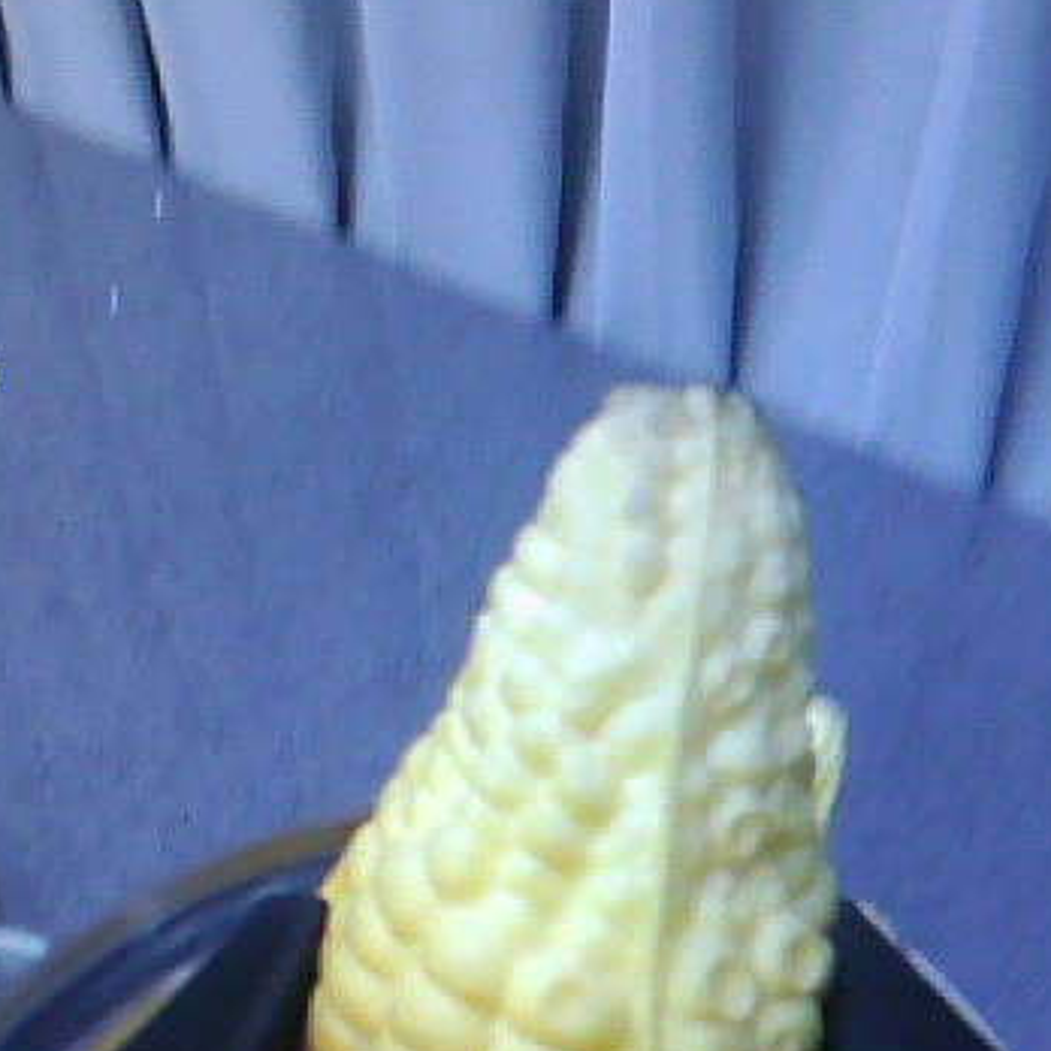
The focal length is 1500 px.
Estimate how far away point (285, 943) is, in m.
0.11
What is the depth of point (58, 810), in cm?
52.9
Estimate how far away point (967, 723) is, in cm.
55.5
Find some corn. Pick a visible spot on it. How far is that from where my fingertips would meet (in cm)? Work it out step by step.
Where the fingertips would meet: pixel (560, 1014), depth ≈ 12.0 cm
Corn: pixel (566, 1028), depth ≈ 8.9 cm
Ahead = object depth − fingertip depth = 8.9 − 12.0 = -3.1 cm
Right of the fingertips ≈ 0.0 cm
Down from the fingertips ≈ -0.7 cm
Distance = √(ahead² + right² + down²) = √((-3.1)² + 0.0² + (-0.7)²) = 3.2 cm
